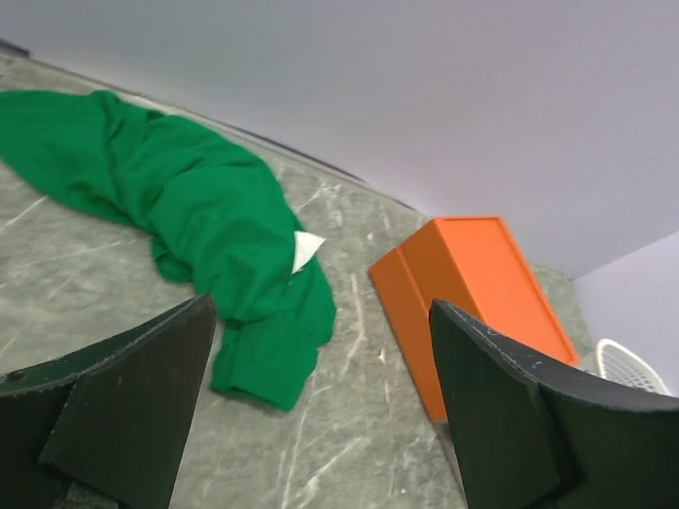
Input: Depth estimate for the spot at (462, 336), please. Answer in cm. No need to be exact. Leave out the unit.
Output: 11
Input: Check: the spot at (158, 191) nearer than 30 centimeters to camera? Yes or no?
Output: no
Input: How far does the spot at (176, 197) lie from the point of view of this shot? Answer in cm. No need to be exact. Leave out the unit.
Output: 44
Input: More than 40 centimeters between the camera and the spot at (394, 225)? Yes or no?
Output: yes
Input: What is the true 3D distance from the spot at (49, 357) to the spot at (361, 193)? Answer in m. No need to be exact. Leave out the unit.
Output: 0.49
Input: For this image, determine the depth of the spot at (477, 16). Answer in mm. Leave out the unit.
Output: 487
